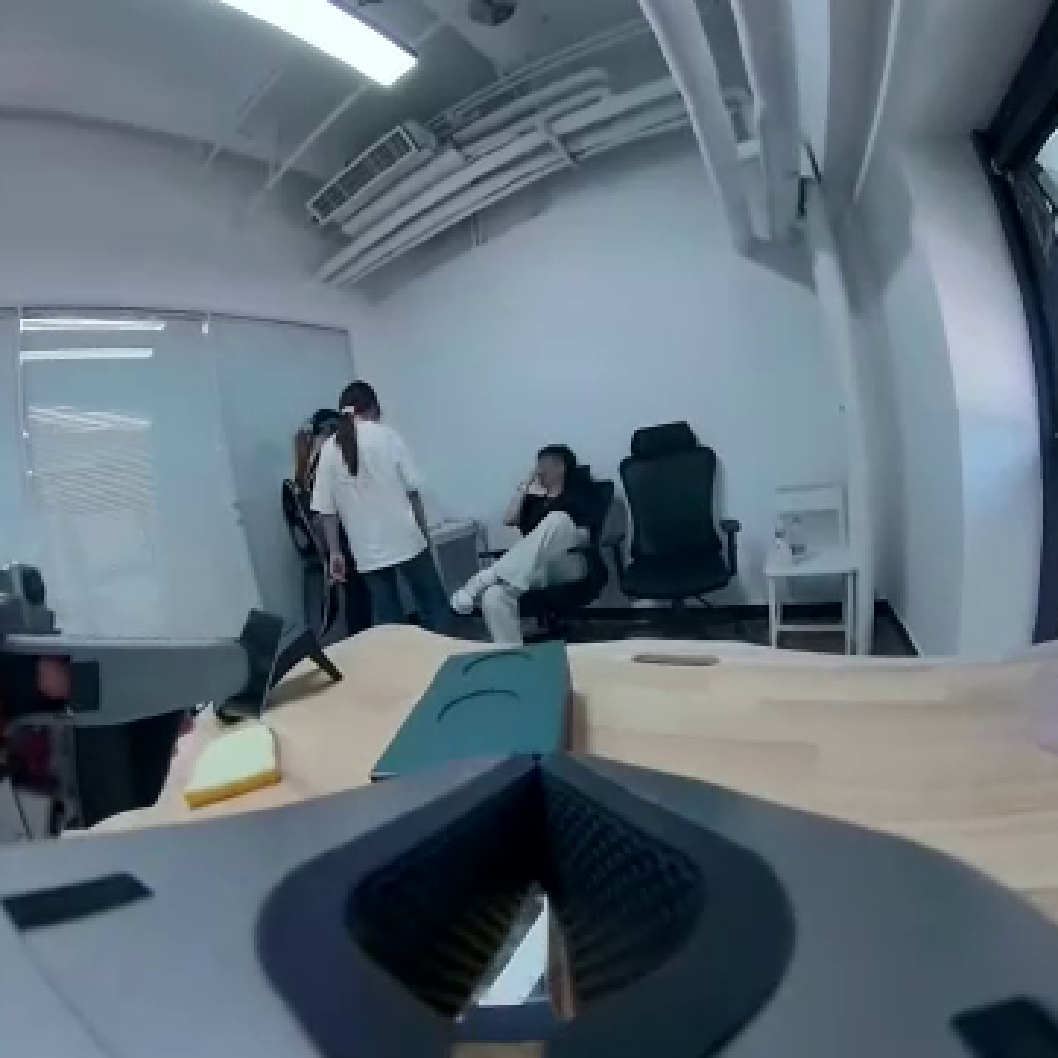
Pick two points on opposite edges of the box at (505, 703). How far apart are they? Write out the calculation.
True span ~ 16.0 cm
Endpoints: (405, 719), (570, 694)
Span in pixels = sqrt((570 - 405)**2 + (719 - 694)**2) = 167 px
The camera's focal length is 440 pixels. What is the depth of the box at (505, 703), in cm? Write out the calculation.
Distance from the camera = focal length * true span / span in pixels = 440 * 16.0 / 167 = 42.2 cm
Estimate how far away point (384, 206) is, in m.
2.299
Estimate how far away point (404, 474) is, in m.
2.001
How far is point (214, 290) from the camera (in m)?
2.226
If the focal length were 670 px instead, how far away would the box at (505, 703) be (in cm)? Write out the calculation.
Distance from the camera = focal length * true span / span in pixels = 670 * 16.0 / 167 = 64.2 cm
